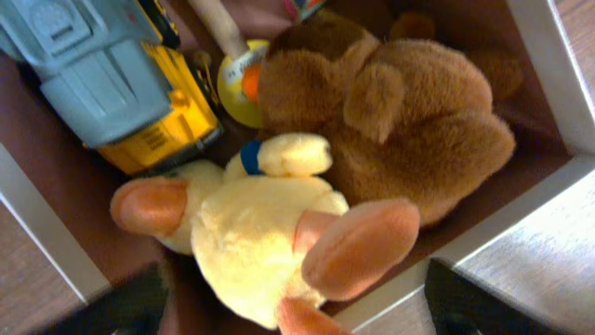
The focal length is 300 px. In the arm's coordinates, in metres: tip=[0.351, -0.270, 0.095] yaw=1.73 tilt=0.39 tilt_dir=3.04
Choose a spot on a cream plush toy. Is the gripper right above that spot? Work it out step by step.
Cream plush toy: pixel (290, 254)
Spot straight below the gripper: (292, 257)
Offset right in the picture ≈ -0.001 m
Offset up in the picture ≈ 0.000 m
Picture right, in the arm's axes = (cos(yaw), sin(yaw)) = (cos(1.73), sin(1.73)) = (-0.159, 0.987)
Picture up, in the arm's axes = (-sin(yaw), cos(yaw)) = (-0.987, -0.159)
Move = offset right × picture right + offset up × picture up = -0.001 × (-0.159, 0.987) + 0.000 × (-0.987, -0.159) = (0.000, -0.001) m
Goal = tip + move = (0.351, -0.270) + (0.000, -0.001) = (0.351, -0.271) m
Length of the move = √(0.000² + (-0.001)²) = 0.001 m
Lined up (within 0.02 m)? 0.001 < 0.02, so yes
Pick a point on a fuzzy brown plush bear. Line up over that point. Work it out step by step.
Fuzzy brown plush bear: pixel (393, 98)
Spot straight below the gripper: (292, 257)
Offset right in the picture ≈ 0.036 m
Offset up in the picture ≈ 0.057 m
Picture right, in the arm's axes = (cos(yaw), sin(yaw)) = (cos(1.73), sin(1.73)) = (-0.159, 0.987)
Picture up, in the arm's axes = (-sin(yaw), cos(yaw)) = (-0.987, -0.159)
Move = offset right × picture right + offset up × picture up = 0.036 × (-0.159, 0.987) + 0.057 × (-0.987, -0.159) = (-0.062, 0.026) m
Goal = tip + move = (0.351, -0.270) + (-0.062, 0.026) = (0.289, -0.244) m
Length of the move = √((-0.062)² + 0.026²) = 0.067 m
Lined up before moving (within 0.02 m)? 0.067 ≥ 0.02, so no
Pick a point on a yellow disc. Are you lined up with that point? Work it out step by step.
Yellow disc: pixel (243, 110)
Spot straight below the gripper: (292, 257)
Offset right in the picture ≈ -0.023 m
Offset up in the picture ≈ 0.059 m
Picture right, in the arm's axes = (cos(yaw), sin(yaw)) = (cos(1.73), sin(1.73)) = (-0.159, 0.987)
Picture up, in the arm's axes = (-sin(yaw), cos(yaw)) = (-0.987, -0.159)
Move = offset right × picture right + offset up × picture up = -0.023 × (-0.159, 0.987) + 0.059 × (-0.987, -0.159) = (-0.055, -0.032) m
Goal = tip + move = (0.351, -0.270) + (-0.055, -0.032) = (0.296, -0.302) m
Length of the move = √((-0.055)² + (-0.032)²) = 0.064 m
Lined up (within 0.02 m)? 0.064 ≥ 0.02, so no
